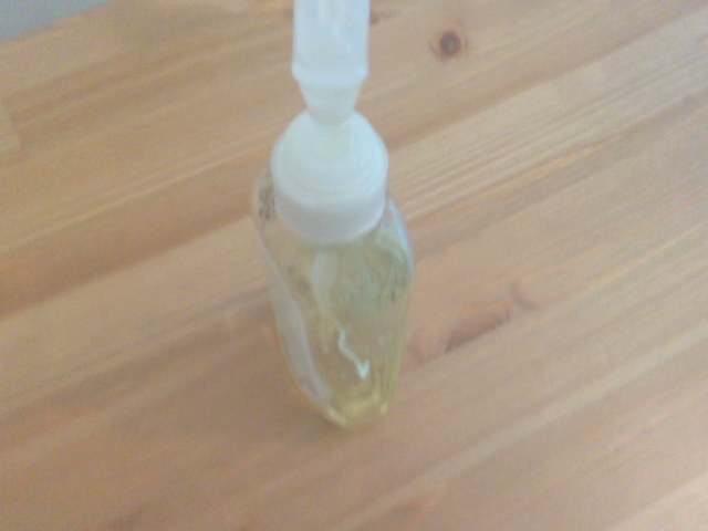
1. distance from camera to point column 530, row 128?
Approximately 13.5 inches.
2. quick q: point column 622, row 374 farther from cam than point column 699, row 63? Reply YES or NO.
NO.
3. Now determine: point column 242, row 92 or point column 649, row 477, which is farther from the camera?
Point column 242, row 92.
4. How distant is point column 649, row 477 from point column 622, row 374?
Approximately 1.7 inches.
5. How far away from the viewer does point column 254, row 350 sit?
Approximately 11.3 inches.
